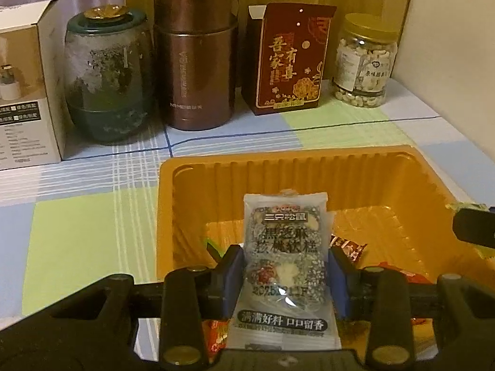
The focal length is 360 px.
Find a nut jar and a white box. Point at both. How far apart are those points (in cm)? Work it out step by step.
Nut jar: pixel (366, 51), depth: about 52.3 cm
White box: pixel (4, 57), depth: about 27.5 cm
Gap across the image: about 42.7 cm
Depth gap = 52.3 - 27.5 = 24.8 cm
Total distance = sqrt(gap across the image^2 + depth gap^2) = sqrt(42.7^2 + 24.8^2) = 49.4 cm
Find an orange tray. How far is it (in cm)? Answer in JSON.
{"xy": [387, 199], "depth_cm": 38.9}
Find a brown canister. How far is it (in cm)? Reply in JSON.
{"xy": [194, 10], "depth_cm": 38.2}
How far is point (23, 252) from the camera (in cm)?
27.2
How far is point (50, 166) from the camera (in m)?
0.37
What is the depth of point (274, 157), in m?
0.34
